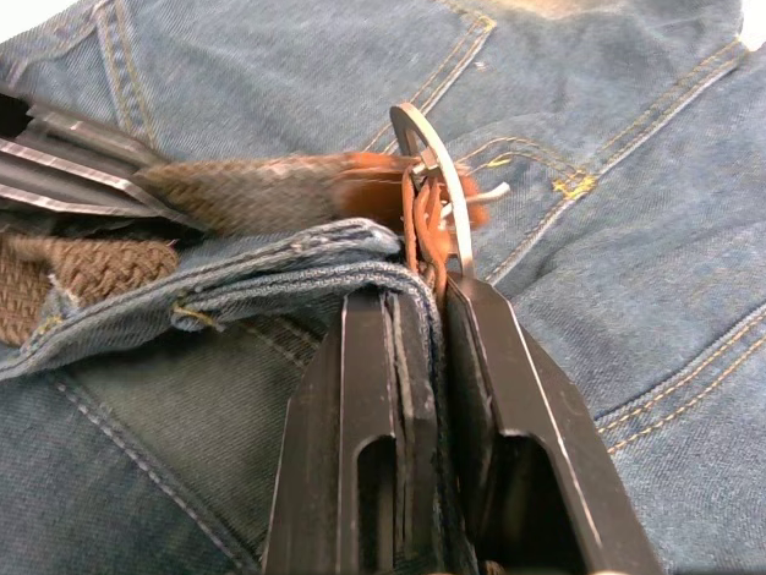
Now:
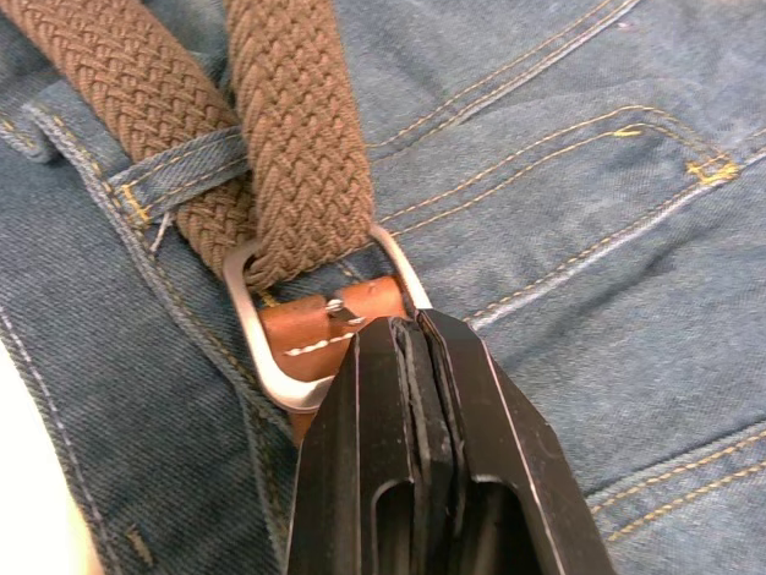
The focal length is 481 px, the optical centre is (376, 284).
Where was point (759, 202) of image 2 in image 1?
[615, 207]
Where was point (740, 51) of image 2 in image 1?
[581, 69]
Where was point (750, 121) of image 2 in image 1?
[598, 136]
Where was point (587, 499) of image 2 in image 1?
hidden
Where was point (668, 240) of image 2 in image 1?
[549, 251]
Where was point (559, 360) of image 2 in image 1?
hidden
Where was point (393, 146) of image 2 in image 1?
hidden
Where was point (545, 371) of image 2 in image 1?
hidden
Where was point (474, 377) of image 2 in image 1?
on the gripper
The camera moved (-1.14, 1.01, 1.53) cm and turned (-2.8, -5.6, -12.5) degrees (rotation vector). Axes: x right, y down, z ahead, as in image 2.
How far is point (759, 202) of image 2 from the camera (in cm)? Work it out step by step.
Match in image 1: (615, 207)
Lens distortion: too large to triangulate
Estimated depth ~ 15.6 cm
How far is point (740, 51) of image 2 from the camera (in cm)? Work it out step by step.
Match in image 1: (581, 69)
Lens distortion: too large to triangulate
Estimated depth ~ 19.5 cm
